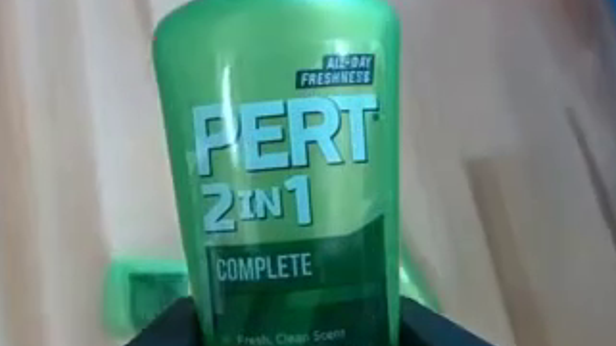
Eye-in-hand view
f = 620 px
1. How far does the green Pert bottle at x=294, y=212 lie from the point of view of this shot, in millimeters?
86 mm
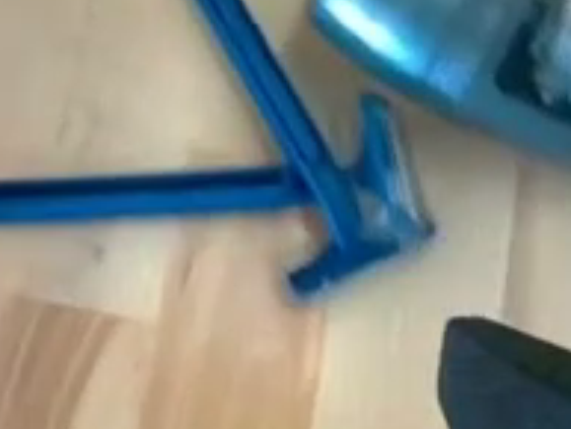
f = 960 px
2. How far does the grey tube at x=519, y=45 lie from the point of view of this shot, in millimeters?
246 mm
